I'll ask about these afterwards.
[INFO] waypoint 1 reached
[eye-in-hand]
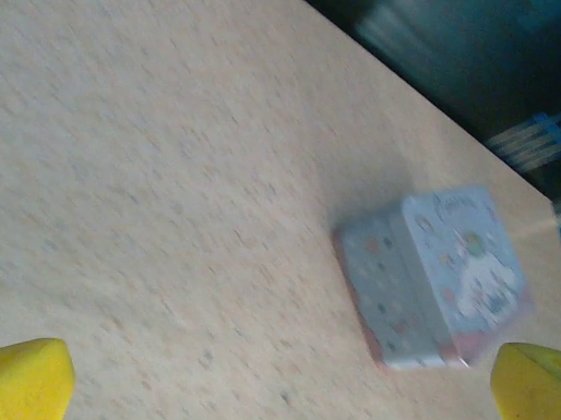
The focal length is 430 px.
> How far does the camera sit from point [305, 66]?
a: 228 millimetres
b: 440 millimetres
b: 440 millimetres
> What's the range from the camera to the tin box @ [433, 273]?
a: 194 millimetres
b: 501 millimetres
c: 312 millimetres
c: 312 millimetres
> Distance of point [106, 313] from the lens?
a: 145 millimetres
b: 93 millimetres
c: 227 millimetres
c: 227 millimetres
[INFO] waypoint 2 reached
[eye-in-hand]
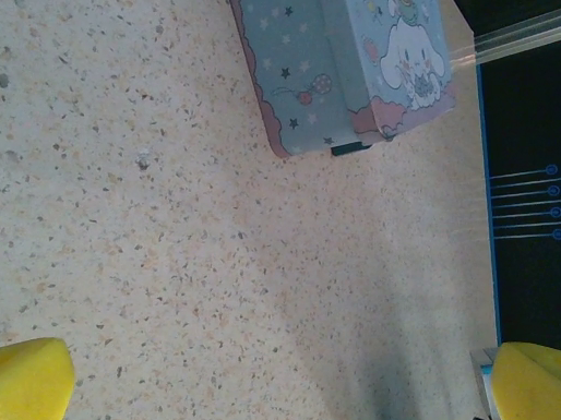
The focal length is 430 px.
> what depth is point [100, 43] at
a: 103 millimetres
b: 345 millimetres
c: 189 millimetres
c: 189 millimetres
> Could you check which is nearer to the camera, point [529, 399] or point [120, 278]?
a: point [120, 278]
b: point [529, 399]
b: point [529, 399]
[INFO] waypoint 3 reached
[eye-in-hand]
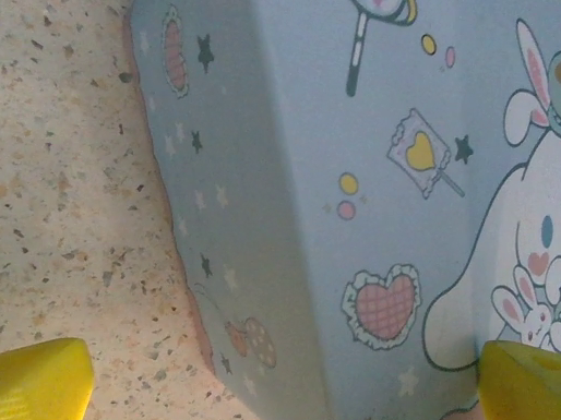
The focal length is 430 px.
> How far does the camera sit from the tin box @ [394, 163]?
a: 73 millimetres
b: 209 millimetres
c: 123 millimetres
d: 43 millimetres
a: 73 millimetres
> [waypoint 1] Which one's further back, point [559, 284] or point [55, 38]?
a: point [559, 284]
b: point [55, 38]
a: point [559, 284]
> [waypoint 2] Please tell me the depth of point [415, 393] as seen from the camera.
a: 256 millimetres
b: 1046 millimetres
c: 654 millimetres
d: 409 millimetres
d: 409 millimetres
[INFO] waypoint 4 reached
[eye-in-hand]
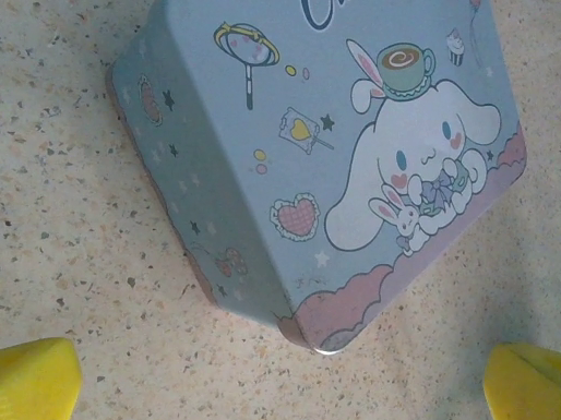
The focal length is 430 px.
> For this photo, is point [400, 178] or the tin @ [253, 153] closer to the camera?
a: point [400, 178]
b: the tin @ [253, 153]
b: the tin @ [253, 153]
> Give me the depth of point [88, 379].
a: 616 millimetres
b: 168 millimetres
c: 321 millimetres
b: 168 millimetres
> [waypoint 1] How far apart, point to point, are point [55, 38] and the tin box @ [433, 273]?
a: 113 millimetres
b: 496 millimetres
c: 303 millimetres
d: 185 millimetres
c: 303 millimetres
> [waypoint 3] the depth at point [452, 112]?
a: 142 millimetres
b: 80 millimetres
b: 80 millimetres
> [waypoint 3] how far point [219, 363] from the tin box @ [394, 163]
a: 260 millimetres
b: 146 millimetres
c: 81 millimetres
c: 81 millimetres
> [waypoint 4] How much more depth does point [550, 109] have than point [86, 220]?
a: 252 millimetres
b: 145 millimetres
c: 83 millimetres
a: 252 millimetres
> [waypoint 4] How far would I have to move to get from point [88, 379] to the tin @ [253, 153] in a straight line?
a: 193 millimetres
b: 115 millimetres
b: 115 millimetres
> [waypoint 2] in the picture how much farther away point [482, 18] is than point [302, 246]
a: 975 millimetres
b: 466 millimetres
b: 466 millimetres
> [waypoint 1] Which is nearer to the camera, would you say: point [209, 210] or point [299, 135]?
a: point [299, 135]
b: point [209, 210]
b: point [209, 210]
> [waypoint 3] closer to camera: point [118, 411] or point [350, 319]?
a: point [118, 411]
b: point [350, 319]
b: point [350, 319]
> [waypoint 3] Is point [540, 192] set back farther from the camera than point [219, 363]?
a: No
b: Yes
a: No
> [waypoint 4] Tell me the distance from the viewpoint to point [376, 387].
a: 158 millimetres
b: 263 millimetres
b: 263 millimetres
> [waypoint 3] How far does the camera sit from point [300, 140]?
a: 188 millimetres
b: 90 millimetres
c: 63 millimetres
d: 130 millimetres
c: 63 millimetres
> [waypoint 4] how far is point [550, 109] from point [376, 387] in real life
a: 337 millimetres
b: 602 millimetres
a: 337 millimetres
